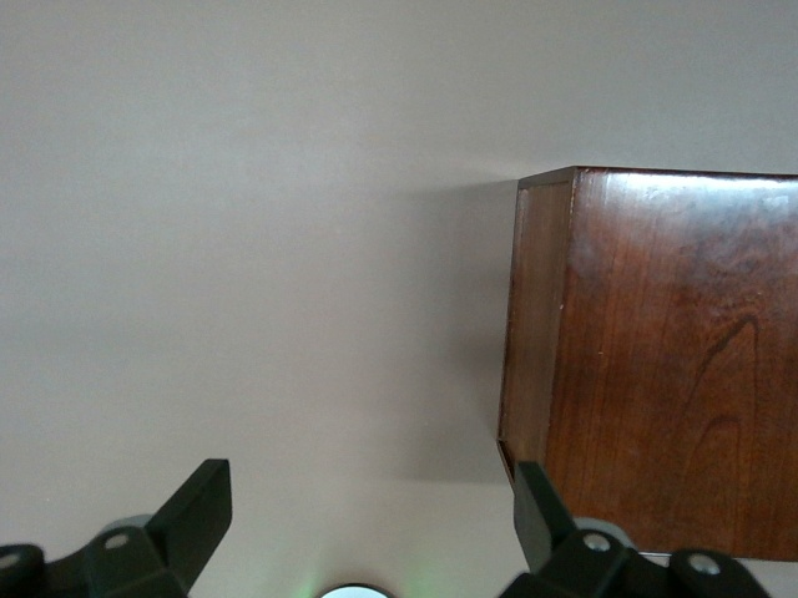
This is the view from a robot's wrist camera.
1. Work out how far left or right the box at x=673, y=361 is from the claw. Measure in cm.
right by 23.9 centimetres
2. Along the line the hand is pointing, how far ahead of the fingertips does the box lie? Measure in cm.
24.3 centimetres
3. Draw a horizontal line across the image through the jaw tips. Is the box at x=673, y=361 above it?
yes
